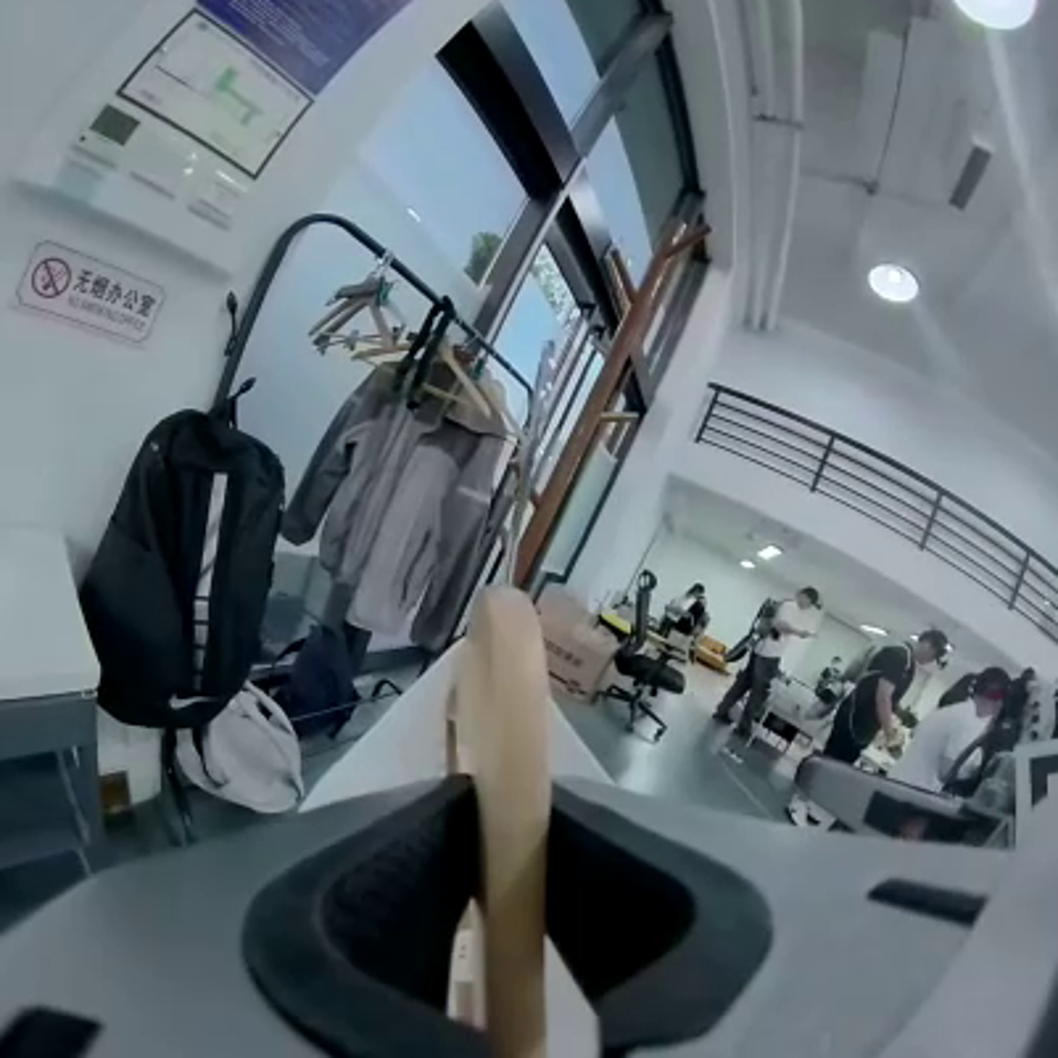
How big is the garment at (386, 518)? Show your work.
Physical span ≈ 58.5 cm
Endpoints: (353, 586), (444, 404)
Span in the image = √((444 - 353)² + (586 - 404)²) = 203 px
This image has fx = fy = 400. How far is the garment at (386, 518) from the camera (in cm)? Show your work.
Distance = focal length · physical span / span in the image = 400 · 58.5 / 203 = 115.3 cm
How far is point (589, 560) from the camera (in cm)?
401.7
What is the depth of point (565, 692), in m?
3.057
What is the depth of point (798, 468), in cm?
401.9
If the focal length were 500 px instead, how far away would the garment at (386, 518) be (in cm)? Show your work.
Distance = focal length · physical span / span in the image = 500 · 58.5 / 203 = 144.1 cm
